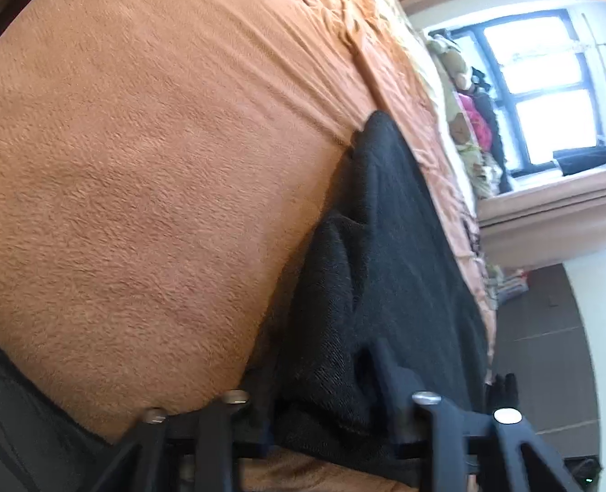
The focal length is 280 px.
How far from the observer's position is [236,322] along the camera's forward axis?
4.06 inches

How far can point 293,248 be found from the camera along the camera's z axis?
0.142 metres

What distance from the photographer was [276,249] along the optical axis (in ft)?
0.431

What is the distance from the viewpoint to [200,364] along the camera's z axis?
86mm

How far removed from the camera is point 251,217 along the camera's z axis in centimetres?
12.4

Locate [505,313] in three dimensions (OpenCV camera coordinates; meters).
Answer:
(1.490, 0.473, 1.624)

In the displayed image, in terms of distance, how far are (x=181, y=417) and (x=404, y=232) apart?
0.687 feet

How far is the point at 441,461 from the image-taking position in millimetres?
43

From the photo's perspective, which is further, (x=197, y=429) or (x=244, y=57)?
(x=244, y=57)

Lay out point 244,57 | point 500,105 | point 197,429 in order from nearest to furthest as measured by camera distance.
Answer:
point 197,429 < point 244,57 < point 500,105

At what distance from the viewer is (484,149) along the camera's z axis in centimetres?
152.7

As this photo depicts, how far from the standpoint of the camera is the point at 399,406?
68mm

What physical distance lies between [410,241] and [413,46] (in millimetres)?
994

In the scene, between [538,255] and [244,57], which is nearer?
[244,57]

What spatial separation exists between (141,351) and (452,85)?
184.3 cm

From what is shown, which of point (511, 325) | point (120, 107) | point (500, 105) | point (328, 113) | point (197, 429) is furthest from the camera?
point (500, 105)

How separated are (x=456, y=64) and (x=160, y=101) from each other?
1775mm

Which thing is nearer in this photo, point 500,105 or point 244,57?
point 244,57

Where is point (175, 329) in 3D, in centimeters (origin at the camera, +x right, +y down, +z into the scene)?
(-4.3, 2.7, 8.3)

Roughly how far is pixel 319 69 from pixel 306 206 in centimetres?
16.5

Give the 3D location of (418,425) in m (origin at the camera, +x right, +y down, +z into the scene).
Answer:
(0.031, 0.049, 0.060)

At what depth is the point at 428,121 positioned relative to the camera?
749 mm

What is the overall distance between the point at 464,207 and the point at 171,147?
3.347ft
